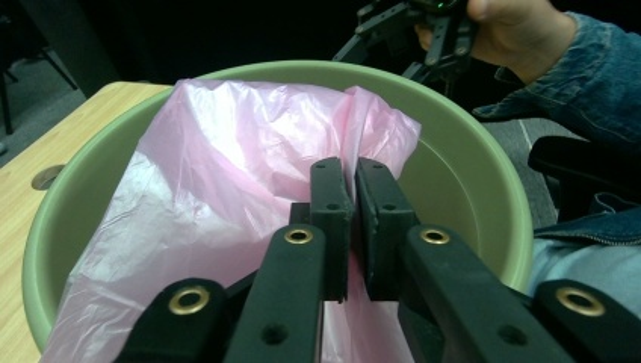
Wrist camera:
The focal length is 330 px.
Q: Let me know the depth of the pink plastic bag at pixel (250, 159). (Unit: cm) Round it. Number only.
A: 13
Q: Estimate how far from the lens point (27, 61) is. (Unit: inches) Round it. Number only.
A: 82
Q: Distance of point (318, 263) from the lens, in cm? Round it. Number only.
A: 6
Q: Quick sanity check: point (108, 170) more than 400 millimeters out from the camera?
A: No
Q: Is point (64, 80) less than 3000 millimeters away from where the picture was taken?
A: Yes
